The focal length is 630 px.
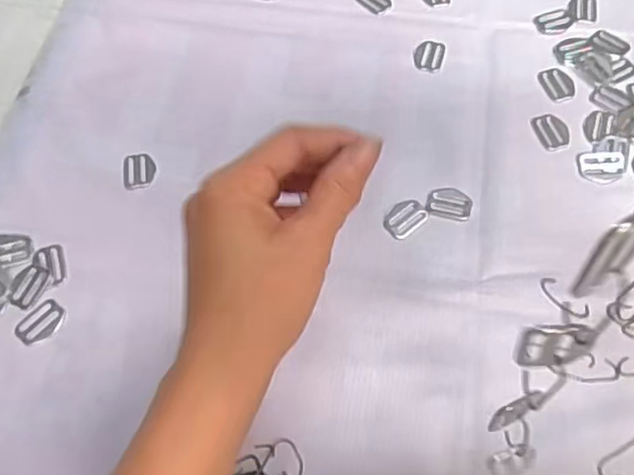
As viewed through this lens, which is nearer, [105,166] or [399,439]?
[399,439]

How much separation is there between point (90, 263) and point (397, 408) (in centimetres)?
23.8

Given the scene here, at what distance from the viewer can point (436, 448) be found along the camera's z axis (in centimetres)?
39.2

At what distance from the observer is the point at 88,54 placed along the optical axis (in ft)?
1.805

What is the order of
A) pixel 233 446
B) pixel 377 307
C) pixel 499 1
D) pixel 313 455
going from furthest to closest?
pixel 499 1 > pixel 377 307 > pixel 313 455 > pixel 233 446

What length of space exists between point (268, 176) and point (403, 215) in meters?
0.223

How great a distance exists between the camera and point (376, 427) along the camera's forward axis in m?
0.399

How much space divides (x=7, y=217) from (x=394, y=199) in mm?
289

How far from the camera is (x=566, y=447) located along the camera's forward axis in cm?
38.4

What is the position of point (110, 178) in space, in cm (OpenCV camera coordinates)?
(-15.6, -4.5, 48.6)

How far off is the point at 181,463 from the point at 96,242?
0.887 ft

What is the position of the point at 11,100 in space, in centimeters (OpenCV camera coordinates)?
(-25.4, -11.4, 53.5)

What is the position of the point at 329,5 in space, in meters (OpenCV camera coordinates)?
(0.012, -0.208, 0.568)

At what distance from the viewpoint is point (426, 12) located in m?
0.560

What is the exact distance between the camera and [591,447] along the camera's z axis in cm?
38.5

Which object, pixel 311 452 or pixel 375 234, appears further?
pixel 375 234

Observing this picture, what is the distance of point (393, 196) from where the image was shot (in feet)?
1.561

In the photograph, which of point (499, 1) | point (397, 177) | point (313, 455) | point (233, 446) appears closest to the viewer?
point (233, 446)

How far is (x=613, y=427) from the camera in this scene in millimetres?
391

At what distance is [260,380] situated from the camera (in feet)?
0.806

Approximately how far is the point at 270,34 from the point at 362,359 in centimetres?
30.0

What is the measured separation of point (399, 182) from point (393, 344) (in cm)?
12.8
